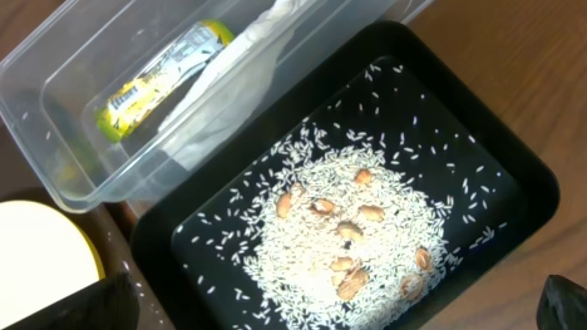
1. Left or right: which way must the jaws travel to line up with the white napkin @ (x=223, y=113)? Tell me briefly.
With respect to the fingers, the white napkin @ (x=223, y=113) is located on the left.
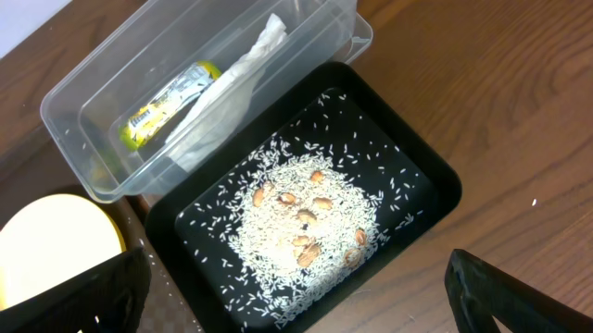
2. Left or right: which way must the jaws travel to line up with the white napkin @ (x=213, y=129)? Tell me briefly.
With respect to the fingers, the white napkin @ (x=213, y=129) is located on the left.
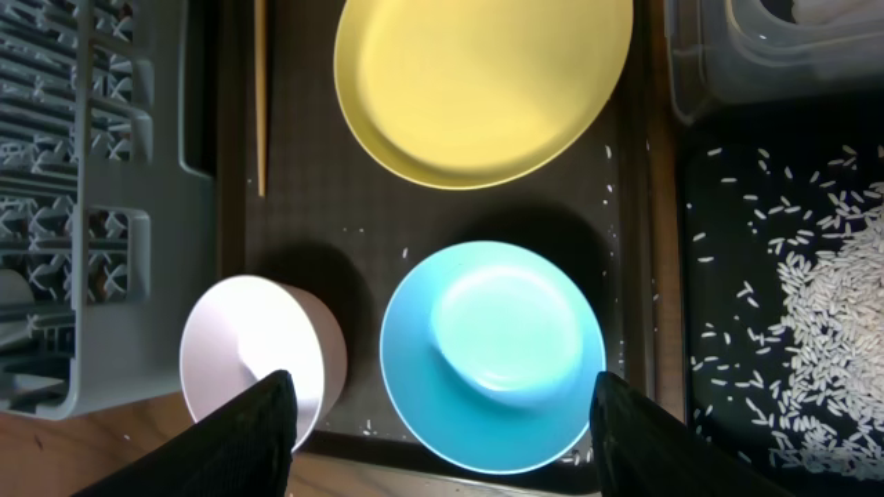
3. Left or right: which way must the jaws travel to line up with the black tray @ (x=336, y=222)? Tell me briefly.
With respect to the fingers, the black tray @ (x=336, y=222) is located on the left.
